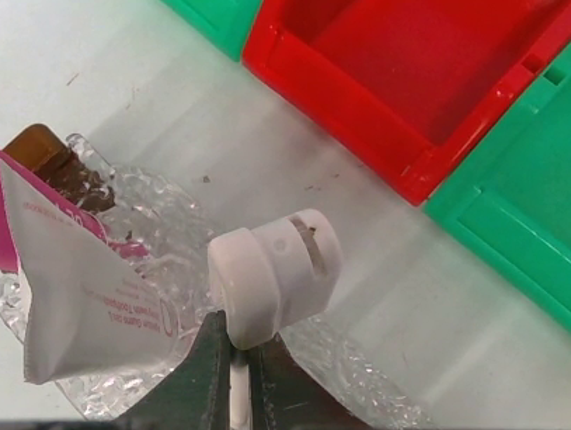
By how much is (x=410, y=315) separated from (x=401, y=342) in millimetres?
14

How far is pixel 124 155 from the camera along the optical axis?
0.312m

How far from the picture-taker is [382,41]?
331 mm

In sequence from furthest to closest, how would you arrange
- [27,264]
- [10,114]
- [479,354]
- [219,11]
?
[10,114] → [219,11] → [479,354] → [27,264]

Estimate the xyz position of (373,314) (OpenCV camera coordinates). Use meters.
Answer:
(0.045, 0.051, 0.281)

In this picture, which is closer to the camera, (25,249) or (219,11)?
(25,249)

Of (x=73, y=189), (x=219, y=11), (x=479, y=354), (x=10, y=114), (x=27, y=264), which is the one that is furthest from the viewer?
(x=10, y=114)

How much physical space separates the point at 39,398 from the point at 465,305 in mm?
224

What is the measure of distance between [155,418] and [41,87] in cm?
30.0

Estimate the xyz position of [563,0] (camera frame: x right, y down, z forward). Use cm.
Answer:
(15.8, -12.2, 33.6)

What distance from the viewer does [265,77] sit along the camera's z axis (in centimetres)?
29.8

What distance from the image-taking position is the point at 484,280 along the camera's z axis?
0.938 feet

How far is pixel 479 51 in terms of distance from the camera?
1.080 feet

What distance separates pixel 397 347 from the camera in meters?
0.275

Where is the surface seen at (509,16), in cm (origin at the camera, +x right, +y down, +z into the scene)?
(12.9, -11.4, 33.6)

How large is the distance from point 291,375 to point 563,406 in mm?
224

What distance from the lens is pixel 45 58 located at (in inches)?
13.15

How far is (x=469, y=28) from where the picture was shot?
13.13 inches

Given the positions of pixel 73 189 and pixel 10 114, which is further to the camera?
pixel 10 114

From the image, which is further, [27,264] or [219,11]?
[219,11]

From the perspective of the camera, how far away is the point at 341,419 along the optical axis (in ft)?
0.258

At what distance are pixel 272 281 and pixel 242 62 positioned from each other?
215mm

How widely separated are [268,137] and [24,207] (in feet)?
0.653
